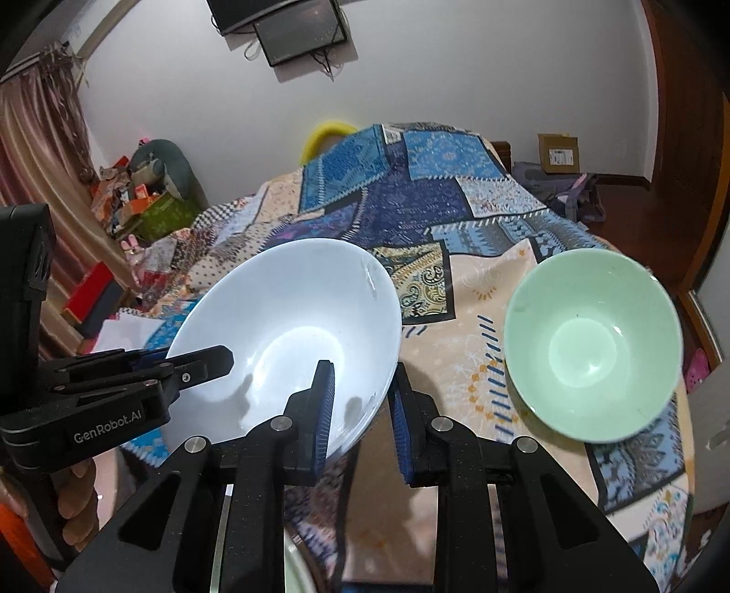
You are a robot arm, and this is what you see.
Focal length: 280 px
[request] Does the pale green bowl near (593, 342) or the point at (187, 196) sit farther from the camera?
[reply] point at (187, 196)
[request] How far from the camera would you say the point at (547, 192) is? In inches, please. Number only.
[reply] 39.7
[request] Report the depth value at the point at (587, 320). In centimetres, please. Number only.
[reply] 17.4
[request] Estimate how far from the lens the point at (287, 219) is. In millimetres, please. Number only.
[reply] 647
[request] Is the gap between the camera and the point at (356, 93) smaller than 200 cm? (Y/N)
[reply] Y
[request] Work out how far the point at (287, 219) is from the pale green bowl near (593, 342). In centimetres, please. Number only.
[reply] 64.4
